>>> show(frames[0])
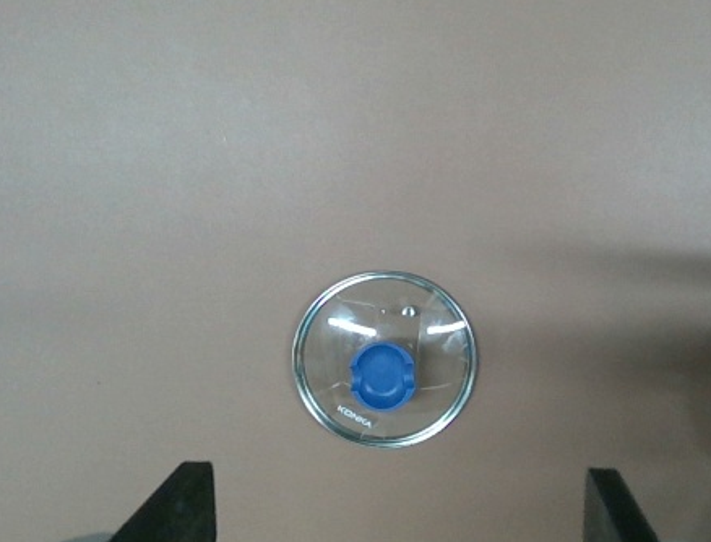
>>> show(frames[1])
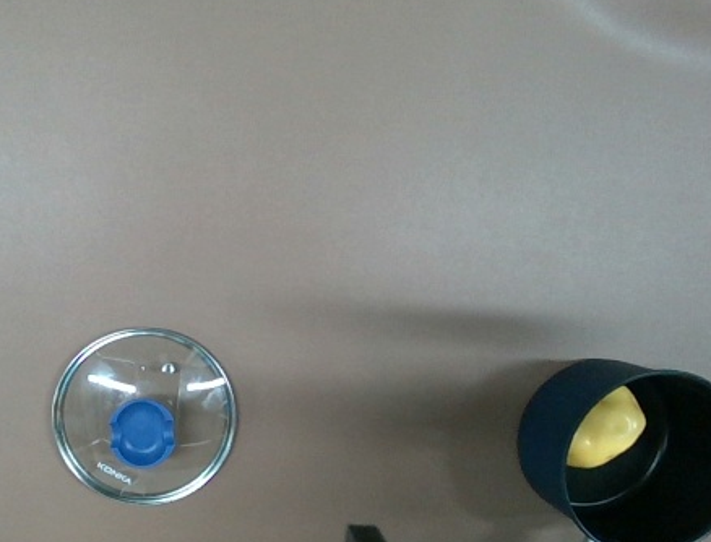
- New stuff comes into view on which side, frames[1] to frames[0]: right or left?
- Left
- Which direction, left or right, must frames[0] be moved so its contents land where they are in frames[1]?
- Left
